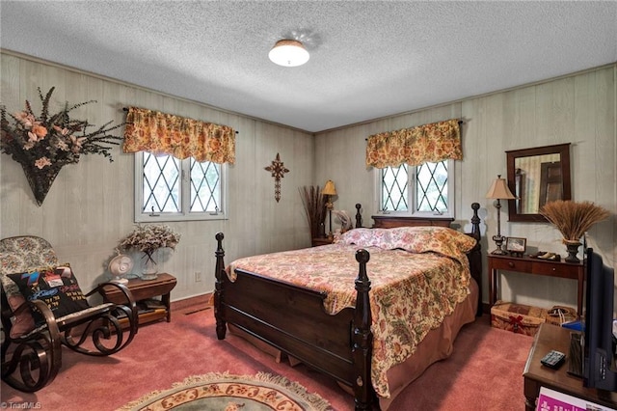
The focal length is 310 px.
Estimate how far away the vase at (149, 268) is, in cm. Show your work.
Edges: (152, 254), (149, 280)
Real size across the line of sight ≈ 28.9 cm
Apparent size = √((152 − 149)² + (280 − 254)²) = 26 px
Depth = focal length × real size / apparent size = 310 × 28.9 / 26 = 344.6 cm
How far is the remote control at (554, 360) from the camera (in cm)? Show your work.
Edges: (540, 360), (565, 360)
Real size across the line of sight ≈ 11.5 cm
Apparent size = 565 − 540 = 25 px
Depth = focal length × real size / apparent size = 310 × 11.5 / 25 = 142.6 cm
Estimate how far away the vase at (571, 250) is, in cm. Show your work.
Edges: (572, 241), (572, 262)
Real size across the line of sight ≈ 19.6 cm
Apparent size = 262 − 241 = 21 px
Depth = focal length × real size / apparent size = 310 × 19.6 / 21 = 289.3 cm
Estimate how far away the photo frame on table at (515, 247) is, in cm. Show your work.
Edges: (504, 246), (526, 246)
Real size across the line of sight ≈ 22.8 cm
Apparent size = 526 − 504 = 22 px
Depth = focal length × real size / apparent size = 310 × 22.8 / 22 = 321.3 cm
